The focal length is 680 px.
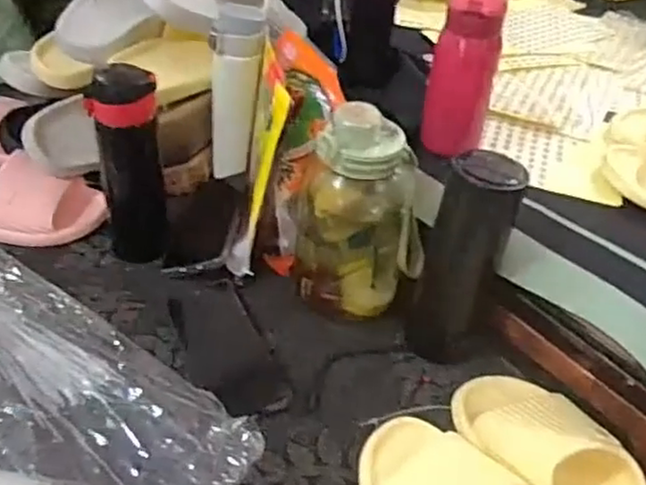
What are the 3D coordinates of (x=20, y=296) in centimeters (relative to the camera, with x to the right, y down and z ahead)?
(-30.7, 5.5, 67.1)

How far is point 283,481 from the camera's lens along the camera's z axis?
558mm

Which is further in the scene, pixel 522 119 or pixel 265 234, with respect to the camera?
pixel 522 119

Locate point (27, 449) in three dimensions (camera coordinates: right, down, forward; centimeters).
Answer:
(-24.6, 17.1, 55.7)

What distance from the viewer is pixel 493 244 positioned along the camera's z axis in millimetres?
596

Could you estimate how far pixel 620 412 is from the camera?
1.935 feet

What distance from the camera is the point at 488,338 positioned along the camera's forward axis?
65.0 cm

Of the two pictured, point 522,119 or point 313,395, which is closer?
point 313,395

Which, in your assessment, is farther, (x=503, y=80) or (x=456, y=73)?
(x=503, y=80)

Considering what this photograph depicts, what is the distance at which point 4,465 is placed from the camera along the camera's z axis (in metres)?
0.547

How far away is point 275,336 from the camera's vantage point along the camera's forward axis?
2.174ft

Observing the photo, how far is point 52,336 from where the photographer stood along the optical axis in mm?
639

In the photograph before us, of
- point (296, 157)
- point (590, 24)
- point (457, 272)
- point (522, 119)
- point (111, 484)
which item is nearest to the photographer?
point (111, 484)

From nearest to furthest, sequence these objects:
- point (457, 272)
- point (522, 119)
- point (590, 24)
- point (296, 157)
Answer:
point (457, 272)
point (296, 157)
point (522, 119)
point (590, 24)

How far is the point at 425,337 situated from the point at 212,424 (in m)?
0.213

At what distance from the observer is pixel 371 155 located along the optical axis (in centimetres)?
60.8

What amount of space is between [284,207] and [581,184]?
1.006 ft

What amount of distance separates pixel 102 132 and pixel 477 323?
1.317 feet

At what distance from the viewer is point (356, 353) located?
2.166ft

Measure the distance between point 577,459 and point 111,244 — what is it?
498 millimetres

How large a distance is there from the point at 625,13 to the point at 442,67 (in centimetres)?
52.1

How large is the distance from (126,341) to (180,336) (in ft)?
0.171

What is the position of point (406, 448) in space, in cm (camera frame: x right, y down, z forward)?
(6.5, 16.5, 56.5)
